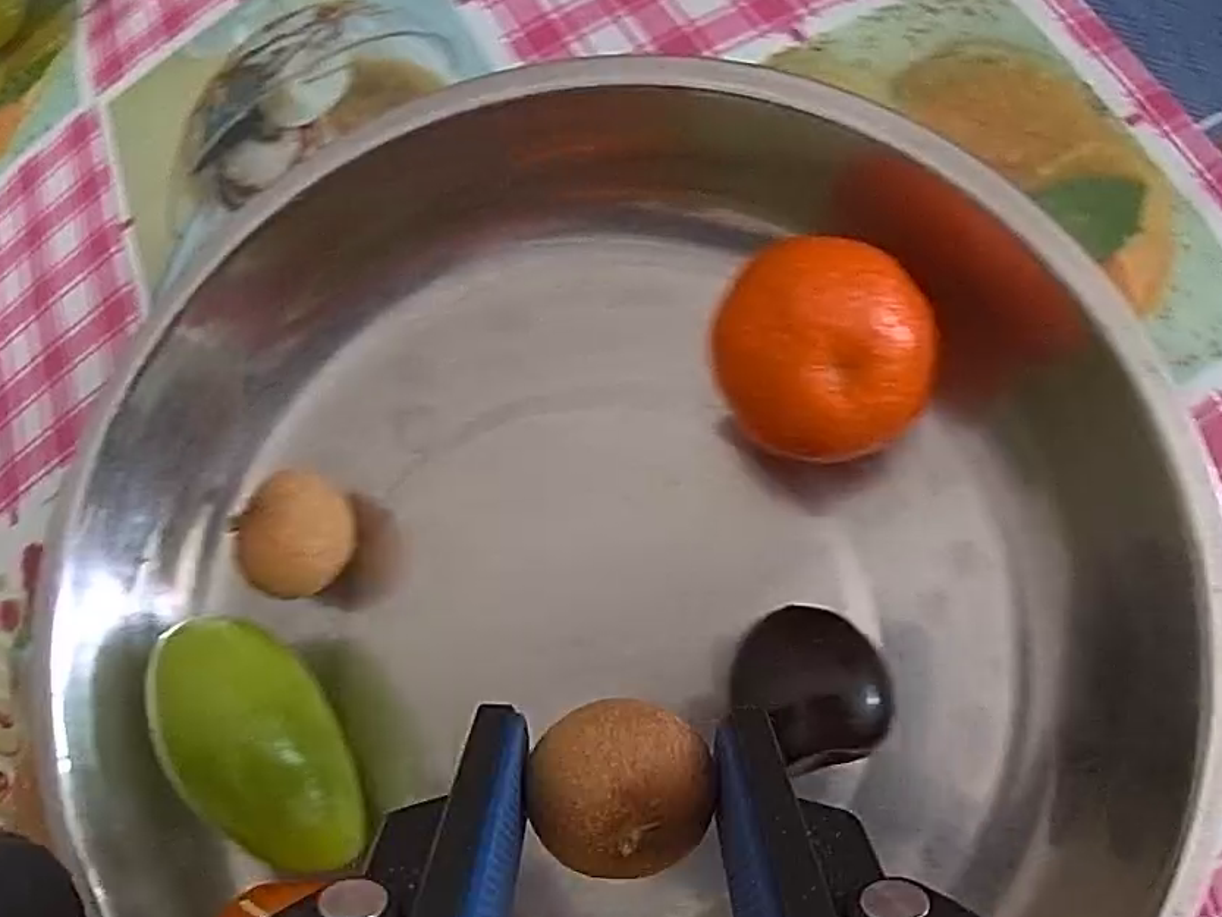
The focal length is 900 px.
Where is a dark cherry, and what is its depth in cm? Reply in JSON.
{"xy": [801, 668], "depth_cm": 14.3}
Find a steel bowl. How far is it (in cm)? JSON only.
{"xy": [467, 311], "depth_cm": 19.6}
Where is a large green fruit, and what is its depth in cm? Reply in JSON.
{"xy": [247, 734], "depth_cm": 15.5}
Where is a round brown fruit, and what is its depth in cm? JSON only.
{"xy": [622, 781], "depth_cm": 11.2}
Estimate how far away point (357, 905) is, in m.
0.077
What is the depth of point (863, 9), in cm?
19.5
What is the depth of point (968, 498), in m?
0.163
